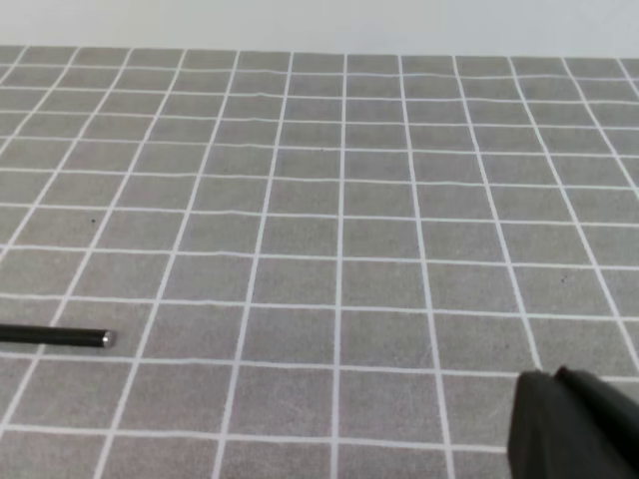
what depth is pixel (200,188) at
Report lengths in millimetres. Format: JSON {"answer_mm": 405}
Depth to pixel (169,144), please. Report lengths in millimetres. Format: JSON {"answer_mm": 443}
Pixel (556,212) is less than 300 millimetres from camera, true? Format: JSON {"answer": false}
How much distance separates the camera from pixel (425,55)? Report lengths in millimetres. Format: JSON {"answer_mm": 575}
